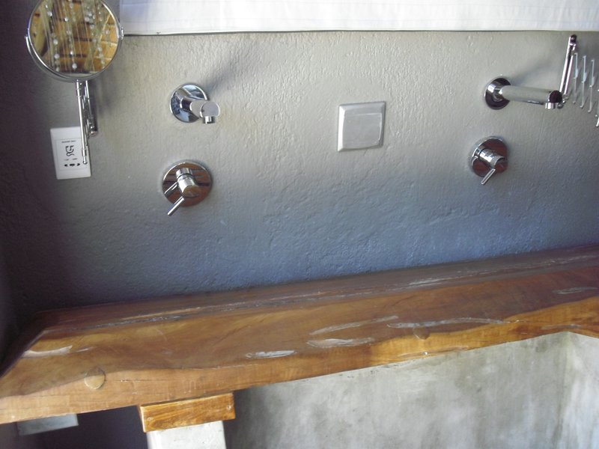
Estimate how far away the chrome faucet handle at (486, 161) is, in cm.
175.6
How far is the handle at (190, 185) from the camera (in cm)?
152.4
